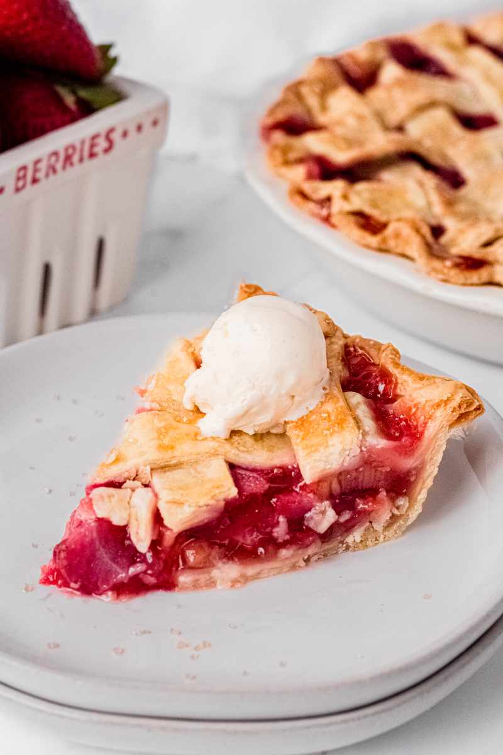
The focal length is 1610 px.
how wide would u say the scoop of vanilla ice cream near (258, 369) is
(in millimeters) 46 millimeters
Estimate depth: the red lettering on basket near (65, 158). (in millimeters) 552 millimeters
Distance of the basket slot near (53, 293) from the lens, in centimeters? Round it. 58 centimeters
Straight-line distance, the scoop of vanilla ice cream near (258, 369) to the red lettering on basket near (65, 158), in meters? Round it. 0.14 meters
